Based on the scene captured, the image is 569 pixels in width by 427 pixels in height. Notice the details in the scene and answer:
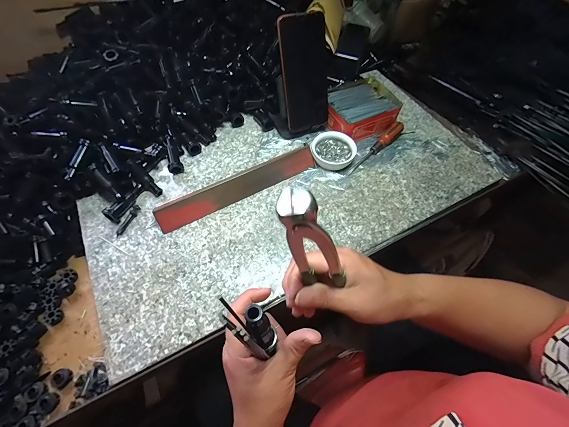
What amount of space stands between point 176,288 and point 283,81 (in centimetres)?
34.9

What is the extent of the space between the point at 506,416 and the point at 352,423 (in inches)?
5.97

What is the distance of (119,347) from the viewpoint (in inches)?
12.49

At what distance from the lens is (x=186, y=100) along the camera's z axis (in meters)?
0.49

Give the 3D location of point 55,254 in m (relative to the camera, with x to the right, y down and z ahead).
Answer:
(-0.315, 0.056, 0.379)

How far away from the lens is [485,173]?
0.48m

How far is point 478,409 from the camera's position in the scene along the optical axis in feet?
0.74

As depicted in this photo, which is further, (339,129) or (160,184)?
(339,129)

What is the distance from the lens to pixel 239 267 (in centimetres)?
37.2

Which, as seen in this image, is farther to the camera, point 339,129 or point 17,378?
point 339,129

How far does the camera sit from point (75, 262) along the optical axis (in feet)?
1.31

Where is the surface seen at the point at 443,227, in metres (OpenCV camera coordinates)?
(0.483, 0.042, 0.835)

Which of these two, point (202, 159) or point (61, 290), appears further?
point (202, 159)

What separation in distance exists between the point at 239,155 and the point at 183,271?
220mm

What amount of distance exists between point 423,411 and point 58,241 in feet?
1.57

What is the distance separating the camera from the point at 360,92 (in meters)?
0.52

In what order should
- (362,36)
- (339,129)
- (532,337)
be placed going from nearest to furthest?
1. (532,337)
2. (339,129)
3. (362,36)

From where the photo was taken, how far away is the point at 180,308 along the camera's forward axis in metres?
0.34

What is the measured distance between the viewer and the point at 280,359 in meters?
0.24

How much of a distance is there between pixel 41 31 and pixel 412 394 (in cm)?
81.9

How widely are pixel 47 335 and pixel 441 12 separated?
1.00 m

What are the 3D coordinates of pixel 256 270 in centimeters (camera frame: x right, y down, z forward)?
(-3.8, 7.6, 37.1)

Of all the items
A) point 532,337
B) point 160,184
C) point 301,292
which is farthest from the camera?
point 160,184
